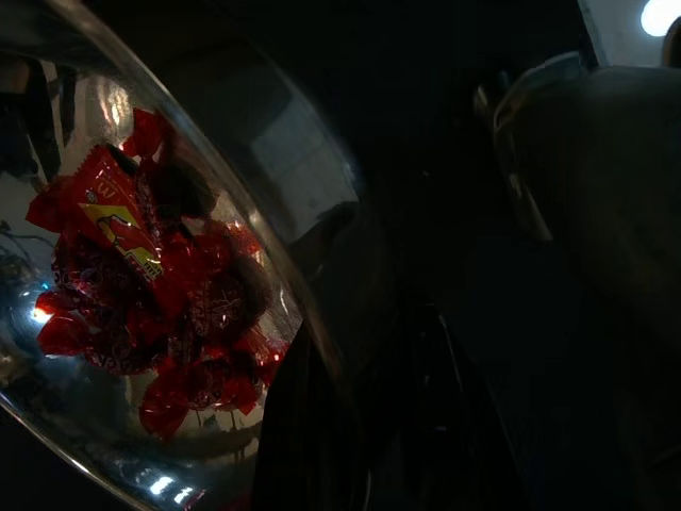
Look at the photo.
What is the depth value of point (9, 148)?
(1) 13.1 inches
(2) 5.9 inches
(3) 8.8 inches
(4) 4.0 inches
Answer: (2)
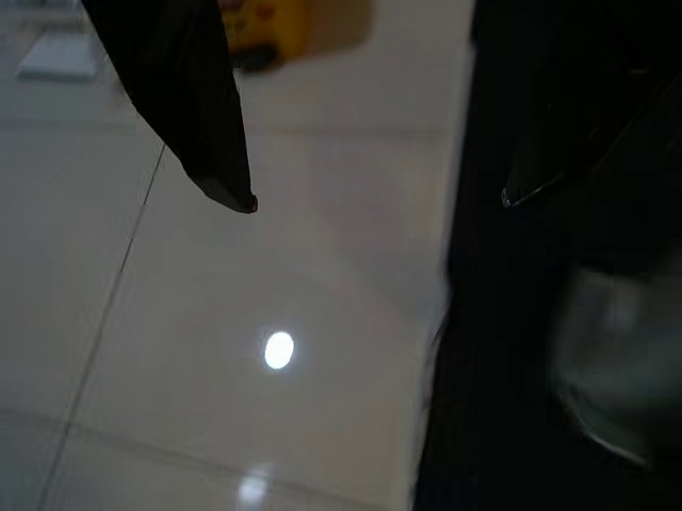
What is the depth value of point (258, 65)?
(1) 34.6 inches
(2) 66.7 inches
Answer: (1)
